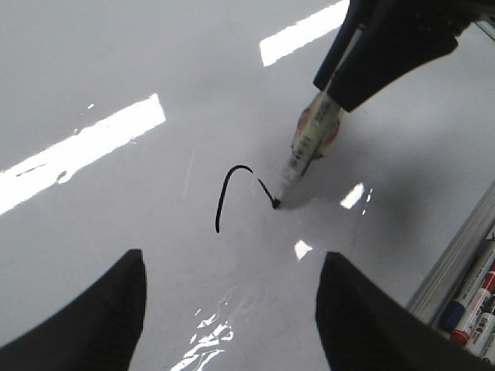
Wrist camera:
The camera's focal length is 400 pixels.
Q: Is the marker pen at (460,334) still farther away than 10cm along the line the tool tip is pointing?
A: yes
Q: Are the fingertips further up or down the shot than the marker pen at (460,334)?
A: In the shot, the fingertips appear further up.
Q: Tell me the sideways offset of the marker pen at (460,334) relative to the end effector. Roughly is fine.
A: Around 10in to the right.
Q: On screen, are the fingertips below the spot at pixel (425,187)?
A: Yes.
